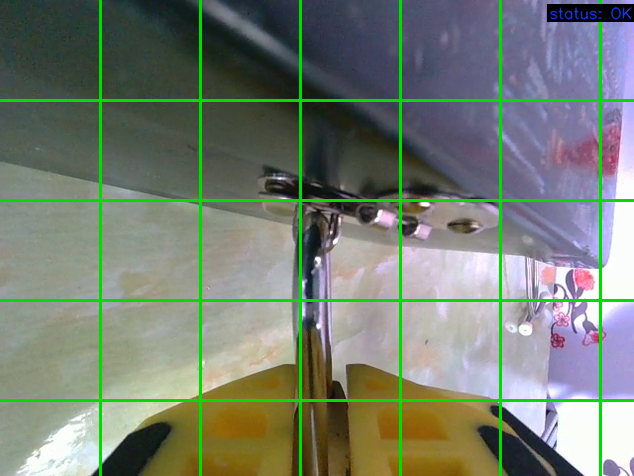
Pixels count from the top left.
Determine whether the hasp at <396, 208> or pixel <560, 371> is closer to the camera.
the hasp at <396, 208>

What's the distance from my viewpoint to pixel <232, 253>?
4.8 in

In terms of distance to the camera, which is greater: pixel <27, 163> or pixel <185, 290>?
pixel <185, 290>

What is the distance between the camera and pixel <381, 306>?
7.4 in

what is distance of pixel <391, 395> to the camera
2.9 in

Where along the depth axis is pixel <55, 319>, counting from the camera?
3.4 in

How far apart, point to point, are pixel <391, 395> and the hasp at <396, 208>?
1.4 in

